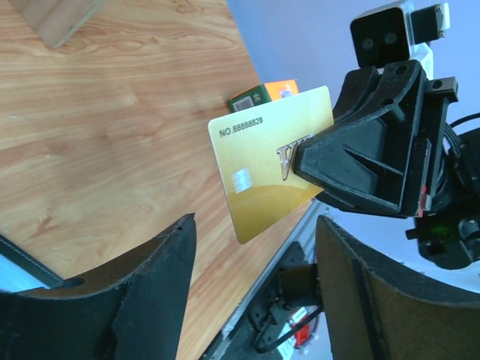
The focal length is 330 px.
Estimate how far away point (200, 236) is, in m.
0.41
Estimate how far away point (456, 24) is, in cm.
55.2
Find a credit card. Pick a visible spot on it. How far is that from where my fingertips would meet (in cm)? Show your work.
Where the fingertips would meet: at (254, 221), depth ≈ 14.9 cm
Credit card: at (257, 134), depth ≈ 14.2 cm
Forward = object depth - fingertip depth = 14.2 - 14.9 = -0.7 cm
Right of the fingertips ≈ 0.1 cm
Down from the fingertips ≈ -3.9 cm
Total distance = √(forward² + right² + down²) = √((-0.7)² + 0.1² + (-3.9)²) = 4.0 cm
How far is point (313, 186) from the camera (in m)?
0.17
